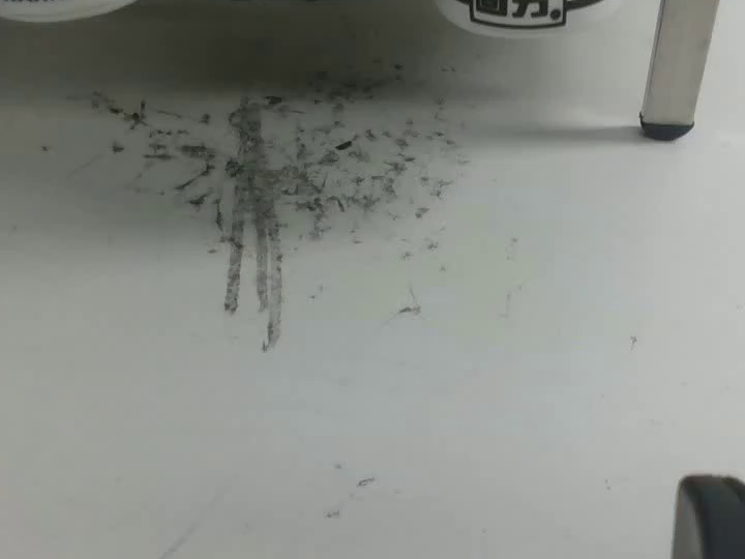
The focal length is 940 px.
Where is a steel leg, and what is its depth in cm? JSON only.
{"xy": [691, 9], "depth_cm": 35.2}
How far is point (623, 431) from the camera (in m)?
0.279
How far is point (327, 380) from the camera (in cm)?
29.2
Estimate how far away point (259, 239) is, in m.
0.340
